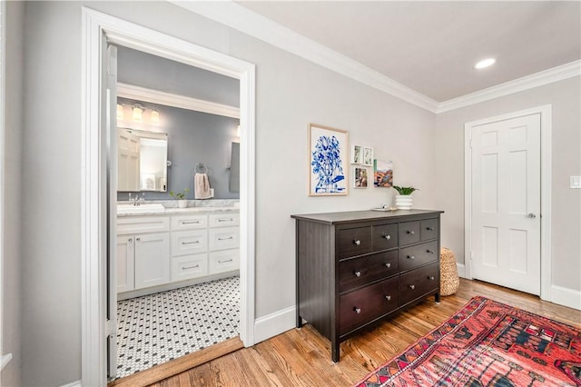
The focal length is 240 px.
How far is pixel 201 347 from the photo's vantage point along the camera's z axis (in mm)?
1778

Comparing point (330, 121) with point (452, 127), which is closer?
point (330, 121)

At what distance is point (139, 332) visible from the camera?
196 cm

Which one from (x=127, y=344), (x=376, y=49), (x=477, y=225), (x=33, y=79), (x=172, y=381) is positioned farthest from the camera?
(x=477, y=225)

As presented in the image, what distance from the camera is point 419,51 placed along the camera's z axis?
221 centimetres

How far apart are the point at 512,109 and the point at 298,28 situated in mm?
2753

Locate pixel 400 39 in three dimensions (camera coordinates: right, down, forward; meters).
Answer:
(0.93, -1.30, 2.04)

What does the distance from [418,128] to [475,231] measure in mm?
1537

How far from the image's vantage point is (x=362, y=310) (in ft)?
5.96

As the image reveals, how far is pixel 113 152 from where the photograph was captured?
145cm

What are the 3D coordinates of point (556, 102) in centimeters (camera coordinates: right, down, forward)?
(282, -97, 255)

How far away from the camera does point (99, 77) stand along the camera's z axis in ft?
4.29

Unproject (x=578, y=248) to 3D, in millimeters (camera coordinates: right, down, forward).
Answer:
(2894, 551, 2416)

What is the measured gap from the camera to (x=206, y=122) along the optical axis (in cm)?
361

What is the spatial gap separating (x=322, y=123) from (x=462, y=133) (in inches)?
89.3

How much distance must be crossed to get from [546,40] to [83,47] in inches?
134

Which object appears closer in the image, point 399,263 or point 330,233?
point 330,233

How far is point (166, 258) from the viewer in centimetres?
280

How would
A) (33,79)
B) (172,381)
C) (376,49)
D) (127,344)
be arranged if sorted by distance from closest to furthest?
(33,79)
(172,381)
(127,344)
(376,49)

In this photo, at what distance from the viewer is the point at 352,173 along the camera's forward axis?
2.51 metres

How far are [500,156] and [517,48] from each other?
126 centimetres

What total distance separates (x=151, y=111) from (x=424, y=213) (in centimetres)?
351

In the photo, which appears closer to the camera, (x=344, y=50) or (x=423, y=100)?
(x=344, y=50)
